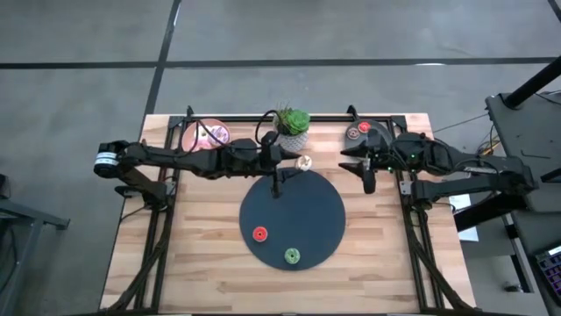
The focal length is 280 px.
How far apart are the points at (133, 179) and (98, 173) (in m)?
0.10
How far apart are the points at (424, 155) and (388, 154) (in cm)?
8.5
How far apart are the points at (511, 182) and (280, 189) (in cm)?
59.4
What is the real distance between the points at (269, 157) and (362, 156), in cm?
28.8
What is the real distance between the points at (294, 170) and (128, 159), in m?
0.42
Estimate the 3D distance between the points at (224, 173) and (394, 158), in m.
0.44
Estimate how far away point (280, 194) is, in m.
0.73
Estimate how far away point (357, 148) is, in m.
0.79
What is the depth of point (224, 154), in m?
0.72
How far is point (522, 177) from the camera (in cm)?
69.5
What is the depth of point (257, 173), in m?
0.76
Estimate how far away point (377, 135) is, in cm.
71.5
